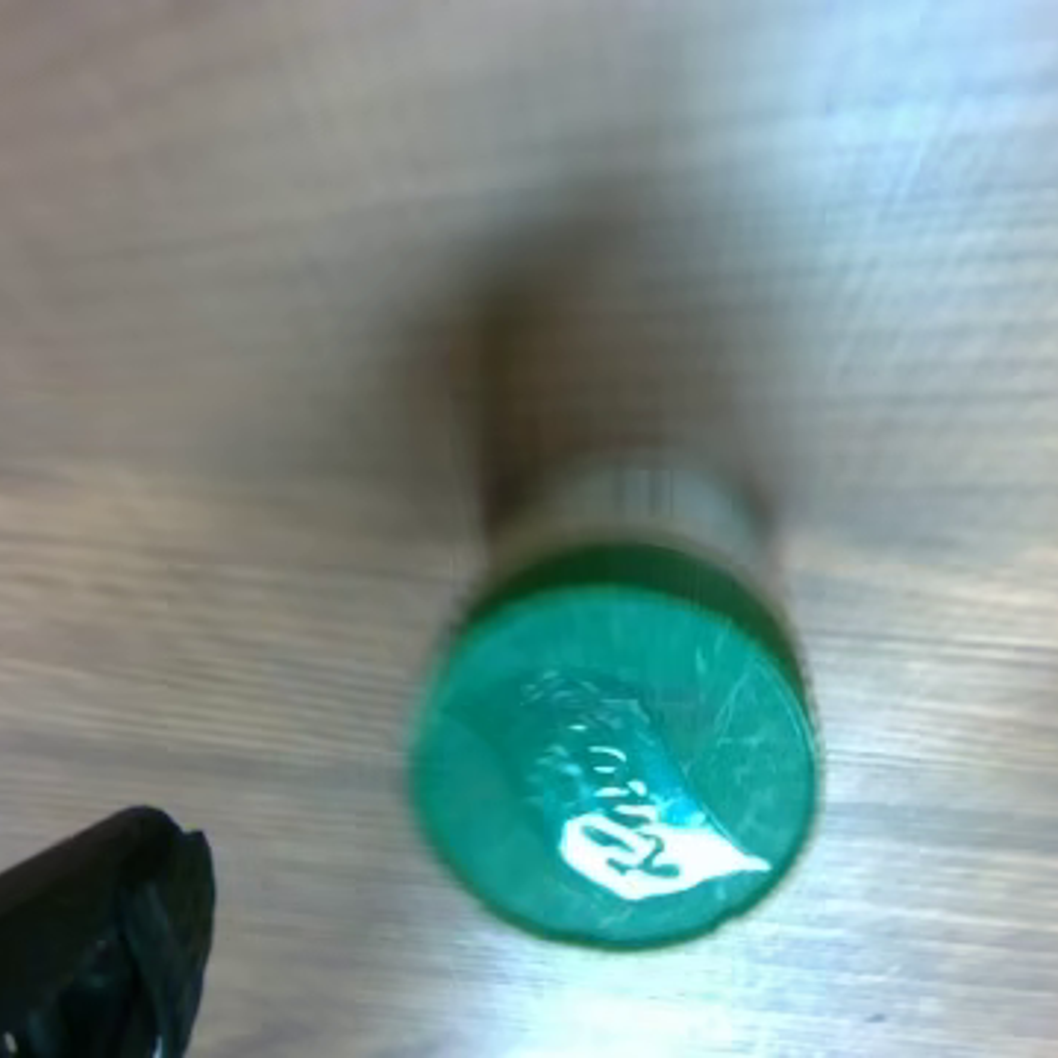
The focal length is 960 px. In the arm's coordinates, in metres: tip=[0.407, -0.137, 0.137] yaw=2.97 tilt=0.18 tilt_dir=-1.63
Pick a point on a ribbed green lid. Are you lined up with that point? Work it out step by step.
Ribbed green lid: pixel (615, 780)
Spot straight below the gripper: (643, 635)
Offset right in the picture ≈ -0.005 m
Offset up in the picture ≈ -0.026 m
Picture right, in the arm's axes = (cos(yaw), sin(yaw)) = (cos(2.97), sin(2.97)) = (-0.985, 0.171)
Picture up, in the arm's axes = (-sin(yaw), cos(yaw)) = (-0.171, -0.985)
Move = offset right × picture right + offset up × picture up = -0.005 × (-0.985, 0.171) + (-0.026) × (-0.171, -0.985) = (0.009, 0.025) m
Target = tip + move = (0.407, -0.137) + (0.009, 0.025) = (0.416, -0.112) m
Distance to move = √(0.009² + 0.025²) = 0.027 m
Lined up (within 0.02 m)? 0.027 ≥ 0.02, so no
